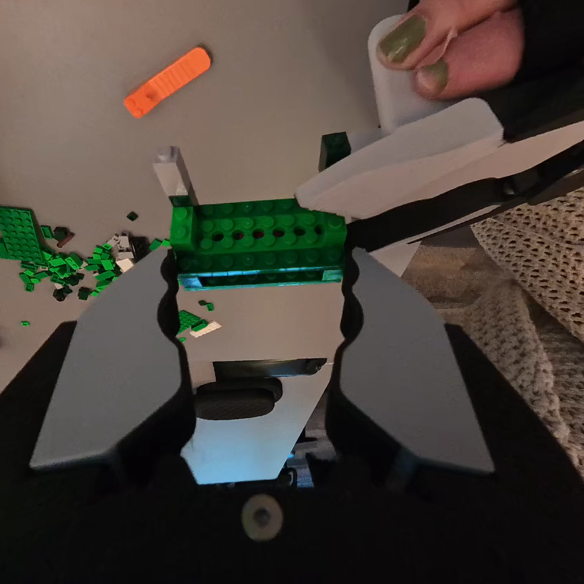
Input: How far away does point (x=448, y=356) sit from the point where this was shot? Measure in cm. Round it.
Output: 9 centimeters
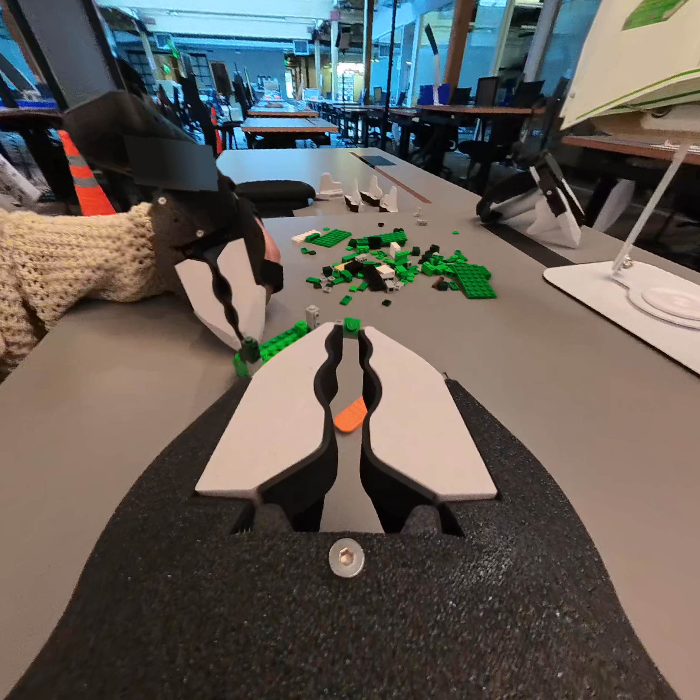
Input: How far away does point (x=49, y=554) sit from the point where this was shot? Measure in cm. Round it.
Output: 14 centimeters
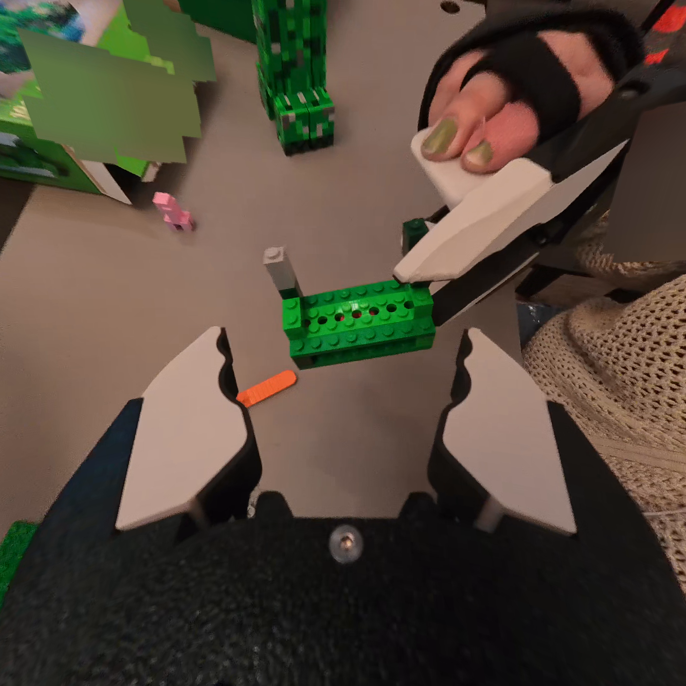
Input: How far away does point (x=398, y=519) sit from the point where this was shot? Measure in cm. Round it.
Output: 5 centimeters
